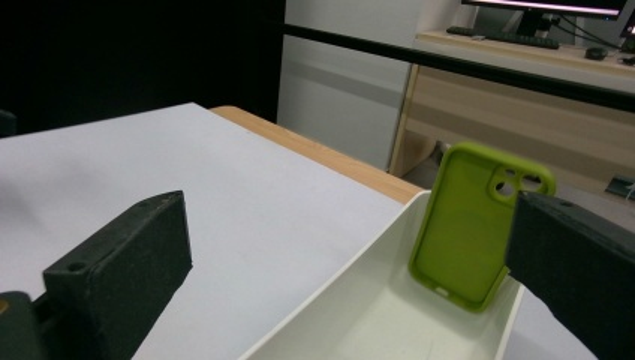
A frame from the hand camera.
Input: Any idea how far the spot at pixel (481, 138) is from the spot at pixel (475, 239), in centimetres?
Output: Around 125.0 cm
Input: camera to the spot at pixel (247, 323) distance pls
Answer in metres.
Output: Around 0.266 m
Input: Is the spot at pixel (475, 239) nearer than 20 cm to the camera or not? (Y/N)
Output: N
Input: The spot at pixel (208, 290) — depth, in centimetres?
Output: Around 29.1 cm
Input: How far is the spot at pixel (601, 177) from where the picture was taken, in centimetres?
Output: Around 113.1 cm
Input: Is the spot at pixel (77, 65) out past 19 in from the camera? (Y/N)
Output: Y
